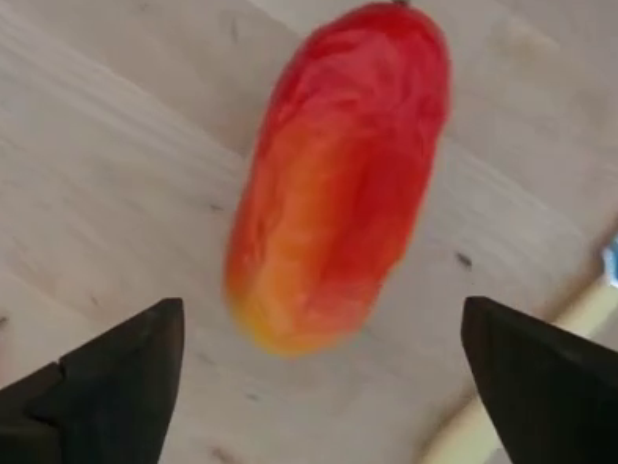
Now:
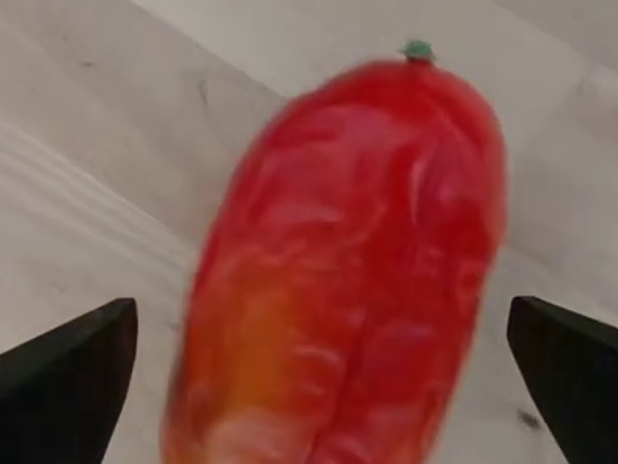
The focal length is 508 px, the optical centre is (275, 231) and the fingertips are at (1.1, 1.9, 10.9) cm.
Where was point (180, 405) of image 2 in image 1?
[240, 235]
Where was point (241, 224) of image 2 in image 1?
[291, 106]
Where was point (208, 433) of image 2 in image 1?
[267, 242]
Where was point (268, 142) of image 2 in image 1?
[305, 54]
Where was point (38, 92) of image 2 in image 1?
[104, 28]
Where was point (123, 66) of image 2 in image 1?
[172, 8]
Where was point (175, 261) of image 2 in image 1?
[213, 158]
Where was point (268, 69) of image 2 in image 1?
[287, 11]
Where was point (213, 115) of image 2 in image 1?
[242, 46]
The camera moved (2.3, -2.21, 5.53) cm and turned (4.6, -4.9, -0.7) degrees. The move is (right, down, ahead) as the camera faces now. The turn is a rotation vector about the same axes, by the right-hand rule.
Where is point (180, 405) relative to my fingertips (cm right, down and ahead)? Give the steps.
Same point in image 1: (240, 235)
Lens distortion: small
Without the rotation = (240, 235) rotated by (-4.6, 4.9, 0.7) degrees = (283, 276)
Shift in y = 276 − 405 = -129 px
Pixels from centre = 276 − 231 = 45 px
Depth = (focal length × move down − pixels from centre × move ahead) ÷ shift = (508 × (-2.21) − 45 × 5.53) ÷ (-129) = (-1122.68 − 248.85) ÷ (-129) = -1371.53 ÷ (-129) = 10.6 cm
Right of the camera = (x − centre x) × depth ÷ focal length = (180 − 275) × 10.6 ÷ 508 = -2.0 cm
Down from the camera = (y − centre y) × depth ÷ focal length = (405 − 231) × 10.6 ÷ 508 = 3.6 cm
Offset = (right, down, depth) − fingertips = (-2.0, 3.6, 10.6) − (1.1, 1.9, 10.9) = (-3.1, 1.7, -0.3) cm
Between the fingers? maybe
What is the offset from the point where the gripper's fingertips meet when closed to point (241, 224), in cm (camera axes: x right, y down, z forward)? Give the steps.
Same point in image 1: (291, 106)
Lens distortion: small
Without the rotation = (291, 106) rotated by (-4.6, 4.9, 0.7) degrees = (335, 148)
Shift in x = 335 − 241 = 94 px
Pixels from centre = 335 − 275 = 60 px
Depth = (focal length × move right − pixels from centre × move ahead) ÷ shift = (508 × 2.3 − 60 × 5.53) ÷ 94 = (1168.4 − 331.8) ÷ 94 = 836.6 ÷ 94 = 8.9 cm
Right of the camera = (x − centre x) × depth ÷ focal length = (241 − 275) × 8.9 ÷ 508 = -0.6 cm
Down from the camera = (y − centre y) × depth ÷ focal length = (224 − 231) × 8.9 ÷ 508 = -0.1 cm
Offset = (right, down, depth) − fingertips = (-0.6, -0.1, 8.9) − (1.1, 1.9, 10.9) = (-1.7, -2.0, -2.0) cm
Between the fingers? no
